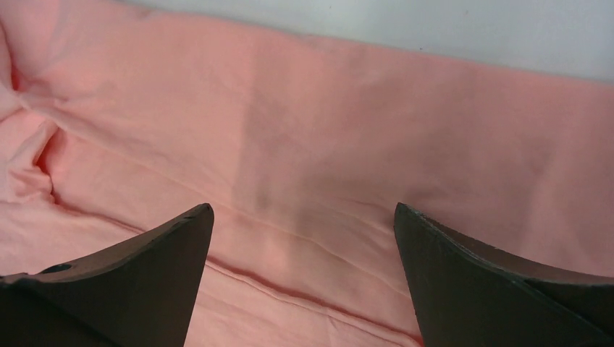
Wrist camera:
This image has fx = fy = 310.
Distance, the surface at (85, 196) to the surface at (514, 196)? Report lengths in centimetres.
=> around 28.3 centimeters
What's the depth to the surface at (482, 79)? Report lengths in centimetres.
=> around 13.9 centimeters
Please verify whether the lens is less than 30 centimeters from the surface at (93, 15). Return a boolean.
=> true
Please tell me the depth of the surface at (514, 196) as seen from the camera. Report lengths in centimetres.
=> around 13.7 centimeters
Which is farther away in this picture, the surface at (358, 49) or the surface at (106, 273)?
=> the surface at (358, 49)
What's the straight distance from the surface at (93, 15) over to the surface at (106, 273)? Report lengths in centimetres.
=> around 23.2 centimeters
